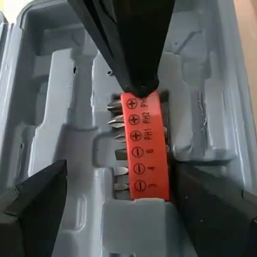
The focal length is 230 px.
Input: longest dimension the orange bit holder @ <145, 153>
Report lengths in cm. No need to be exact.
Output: 4
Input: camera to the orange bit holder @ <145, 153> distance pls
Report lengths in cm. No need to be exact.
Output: 10
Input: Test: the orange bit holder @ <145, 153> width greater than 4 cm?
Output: No
